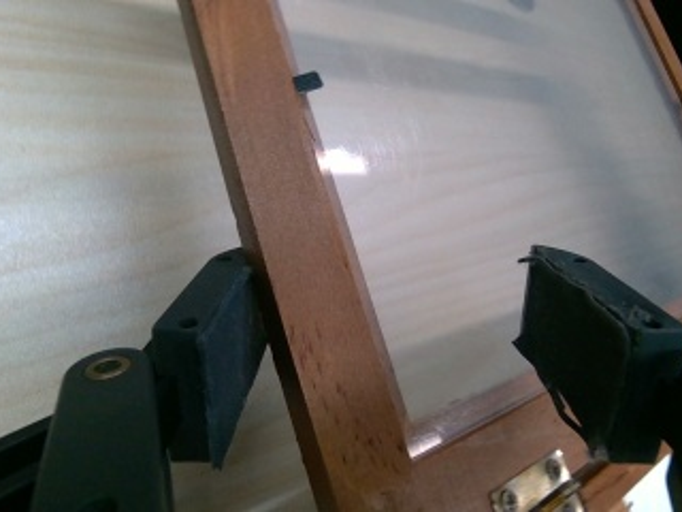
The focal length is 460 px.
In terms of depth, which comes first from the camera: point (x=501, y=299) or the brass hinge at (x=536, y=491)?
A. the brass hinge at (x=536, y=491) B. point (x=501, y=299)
A
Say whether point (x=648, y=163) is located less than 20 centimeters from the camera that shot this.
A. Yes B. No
B
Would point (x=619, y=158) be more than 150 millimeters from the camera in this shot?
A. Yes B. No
A
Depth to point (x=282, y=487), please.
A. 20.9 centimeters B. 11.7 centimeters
B
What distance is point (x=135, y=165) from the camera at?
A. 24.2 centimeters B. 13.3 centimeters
B
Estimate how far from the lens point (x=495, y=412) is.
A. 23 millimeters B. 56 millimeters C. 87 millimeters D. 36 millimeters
C
